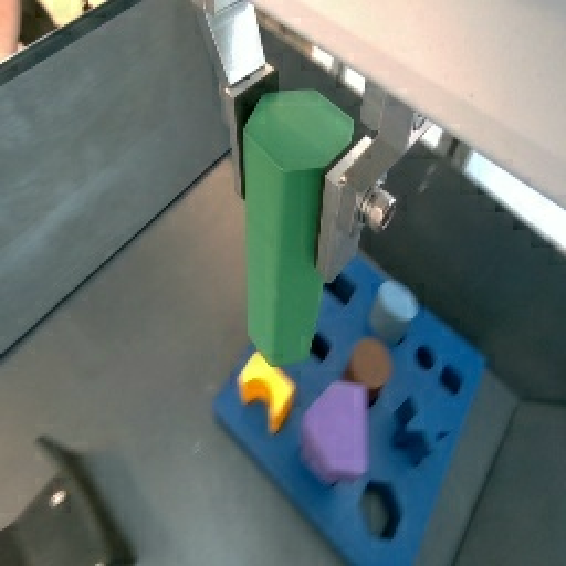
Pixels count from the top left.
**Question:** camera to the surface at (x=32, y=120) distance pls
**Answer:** Approximately 44.9 centimetres.

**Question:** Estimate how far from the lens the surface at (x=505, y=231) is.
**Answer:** Estimated at 36.9 centimetres.

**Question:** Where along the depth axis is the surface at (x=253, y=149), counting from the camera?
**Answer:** 12.4 centimetres from the camera.

